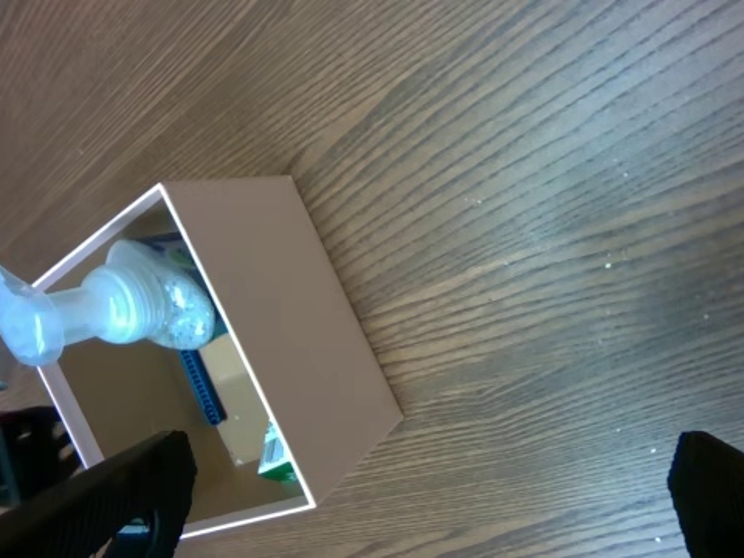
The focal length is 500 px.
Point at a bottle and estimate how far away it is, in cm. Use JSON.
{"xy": [138, 301], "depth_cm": 25.5}
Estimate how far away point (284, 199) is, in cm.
33.2
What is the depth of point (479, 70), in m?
0.281
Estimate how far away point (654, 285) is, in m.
0.266
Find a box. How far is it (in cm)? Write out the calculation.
Pixel: (117, 385)
Opposite edges: (68, 425), (344, 294)
Size in pixels = sqrt((344 - 68)^2 + (425 - 294)^2) = 306 px
Physical size ≈ 21.3 cm
Distance = focal length * physical size / size in pixels = 500 * 21.3 / 306 = 34.8 cm
